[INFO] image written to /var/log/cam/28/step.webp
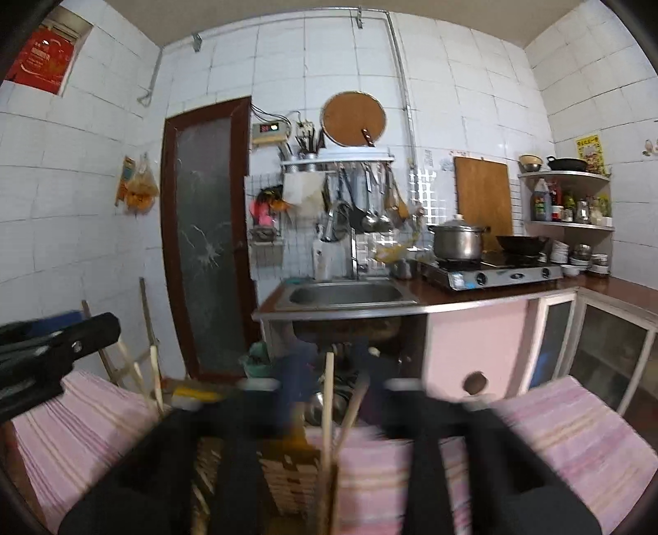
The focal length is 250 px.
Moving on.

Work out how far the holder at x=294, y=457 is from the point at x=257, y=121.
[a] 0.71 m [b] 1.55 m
b
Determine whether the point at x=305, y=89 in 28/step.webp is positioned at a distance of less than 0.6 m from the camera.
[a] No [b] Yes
a
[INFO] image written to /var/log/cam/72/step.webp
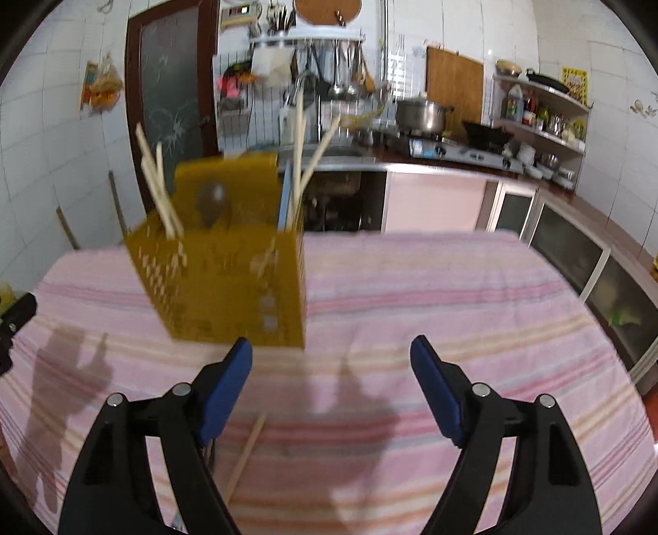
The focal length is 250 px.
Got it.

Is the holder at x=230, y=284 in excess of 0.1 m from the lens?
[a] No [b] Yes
b
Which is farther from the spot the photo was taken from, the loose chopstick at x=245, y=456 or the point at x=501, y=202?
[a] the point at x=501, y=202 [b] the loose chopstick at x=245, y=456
a
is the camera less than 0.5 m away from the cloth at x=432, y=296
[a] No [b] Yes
b
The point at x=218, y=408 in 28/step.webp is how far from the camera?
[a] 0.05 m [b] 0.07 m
b
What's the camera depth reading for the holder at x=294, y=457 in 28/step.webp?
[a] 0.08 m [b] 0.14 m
b
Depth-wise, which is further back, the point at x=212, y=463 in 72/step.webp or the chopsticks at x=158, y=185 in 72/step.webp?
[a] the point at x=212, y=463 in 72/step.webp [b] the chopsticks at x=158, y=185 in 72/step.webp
b
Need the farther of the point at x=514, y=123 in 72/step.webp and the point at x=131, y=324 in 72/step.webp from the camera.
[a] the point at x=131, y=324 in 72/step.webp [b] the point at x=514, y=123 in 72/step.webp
b
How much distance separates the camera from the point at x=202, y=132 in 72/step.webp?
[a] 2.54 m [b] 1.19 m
b
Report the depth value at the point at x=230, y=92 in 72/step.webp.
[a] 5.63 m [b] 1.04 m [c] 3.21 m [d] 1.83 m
b
